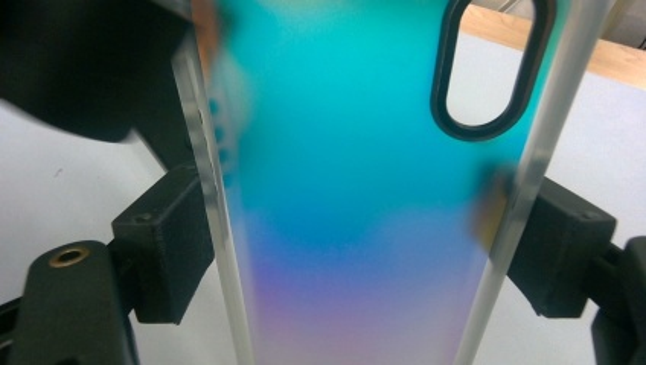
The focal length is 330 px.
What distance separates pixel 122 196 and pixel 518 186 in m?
0.27

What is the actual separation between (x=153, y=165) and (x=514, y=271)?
0.26 m

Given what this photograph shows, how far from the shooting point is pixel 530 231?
0.256 feet

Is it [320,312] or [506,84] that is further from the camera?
[506,84]

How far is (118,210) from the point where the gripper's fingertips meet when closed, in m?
0.21

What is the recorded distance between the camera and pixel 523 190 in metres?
0.07

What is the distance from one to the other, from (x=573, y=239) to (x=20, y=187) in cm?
35.6

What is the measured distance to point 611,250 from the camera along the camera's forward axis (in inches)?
2.79

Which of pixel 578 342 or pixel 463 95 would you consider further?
pixel 463 95

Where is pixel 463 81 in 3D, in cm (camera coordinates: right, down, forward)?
(12.9, -9.2, 30.0)

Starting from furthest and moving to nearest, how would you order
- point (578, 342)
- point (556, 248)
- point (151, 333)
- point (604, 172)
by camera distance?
point (604, 172) → point (151, 333) → point (578, 342) → point (556, 248)

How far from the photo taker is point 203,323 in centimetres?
19.1

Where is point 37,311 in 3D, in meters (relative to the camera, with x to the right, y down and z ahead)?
(-0.047, 0.021, 0.054)

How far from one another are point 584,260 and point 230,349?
0.17 metres

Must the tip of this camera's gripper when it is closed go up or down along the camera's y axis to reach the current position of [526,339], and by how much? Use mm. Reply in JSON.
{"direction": "down", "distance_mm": 77}

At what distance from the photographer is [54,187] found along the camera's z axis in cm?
26.3

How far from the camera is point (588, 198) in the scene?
219 mm

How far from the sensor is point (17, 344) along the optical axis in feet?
0.16

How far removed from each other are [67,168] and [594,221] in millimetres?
340

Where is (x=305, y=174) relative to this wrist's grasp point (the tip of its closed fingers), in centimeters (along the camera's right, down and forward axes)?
(-1.2, -0.8, -4.4)

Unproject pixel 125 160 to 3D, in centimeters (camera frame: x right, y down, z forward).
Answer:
(-16.3, -1.8, 27.4)

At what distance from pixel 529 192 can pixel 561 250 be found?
15 mm

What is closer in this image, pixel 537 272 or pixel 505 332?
pixel 537 272

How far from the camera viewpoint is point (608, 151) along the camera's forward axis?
241 millimetres

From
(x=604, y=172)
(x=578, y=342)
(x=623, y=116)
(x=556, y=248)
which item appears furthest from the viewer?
(x=623, y=116)

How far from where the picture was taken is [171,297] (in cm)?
7.3

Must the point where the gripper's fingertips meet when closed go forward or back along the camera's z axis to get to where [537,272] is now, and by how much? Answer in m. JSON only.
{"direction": "back", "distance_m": 0.034}
